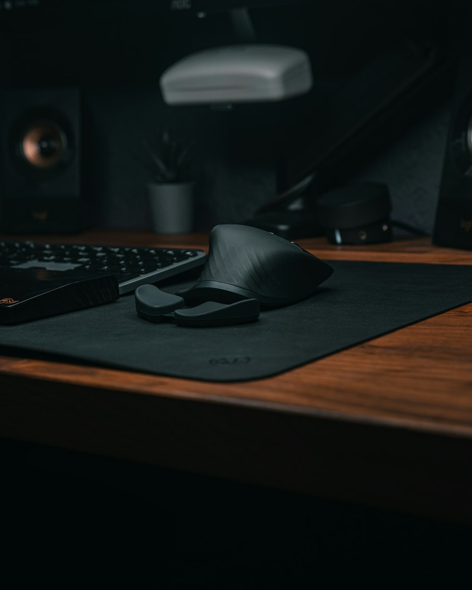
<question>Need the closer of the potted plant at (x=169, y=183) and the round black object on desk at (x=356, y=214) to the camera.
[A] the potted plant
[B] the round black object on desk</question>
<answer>B</answer>
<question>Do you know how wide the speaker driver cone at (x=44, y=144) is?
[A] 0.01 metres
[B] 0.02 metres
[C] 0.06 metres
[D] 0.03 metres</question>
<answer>C</answer>
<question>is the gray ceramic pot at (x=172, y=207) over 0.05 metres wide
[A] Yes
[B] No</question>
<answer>A</answer>
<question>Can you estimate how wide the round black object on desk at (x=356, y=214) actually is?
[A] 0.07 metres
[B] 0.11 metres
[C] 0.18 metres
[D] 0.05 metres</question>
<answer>A</answer>
